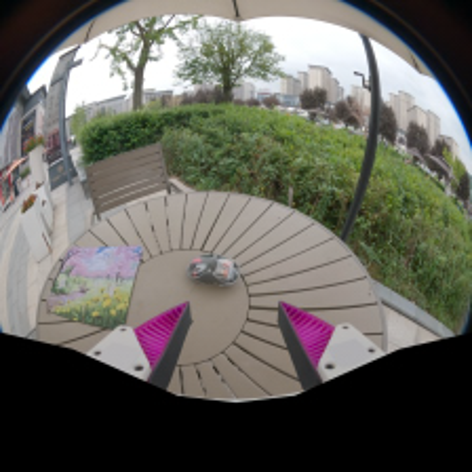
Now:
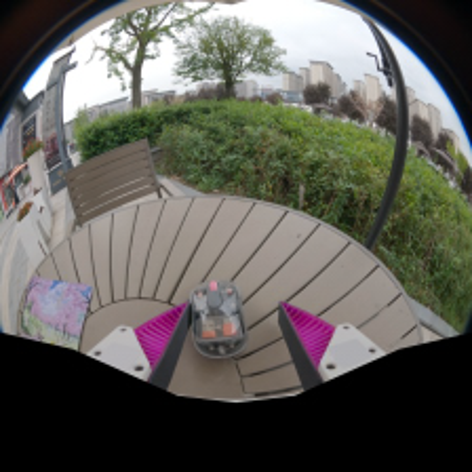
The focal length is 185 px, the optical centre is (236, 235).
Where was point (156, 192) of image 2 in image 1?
[167, 190]
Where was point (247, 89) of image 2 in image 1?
[245, 91]
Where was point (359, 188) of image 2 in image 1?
[341, 191]
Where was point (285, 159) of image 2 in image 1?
[277, 164]
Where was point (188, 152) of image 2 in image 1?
[188, 155]
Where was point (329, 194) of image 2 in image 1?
[315, 196]
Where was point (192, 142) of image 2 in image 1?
[192, 145]
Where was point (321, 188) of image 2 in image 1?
[308, 191]
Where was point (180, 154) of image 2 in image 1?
[180, 156]
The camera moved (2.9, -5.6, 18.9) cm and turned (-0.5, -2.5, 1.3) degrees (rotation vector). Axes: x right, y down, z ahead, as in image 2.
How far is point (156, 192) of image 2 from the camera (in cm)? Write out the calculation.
Match in image 1: (167, 190)
Lens distortion: too large to triangulate
Depth ≈ 90.4 cm
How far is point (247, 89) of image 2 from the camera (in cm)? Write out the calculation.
Match in image 1: (245, 91)
Lens distortion: too large to triangulate
Depth ≈ 495.6 cm
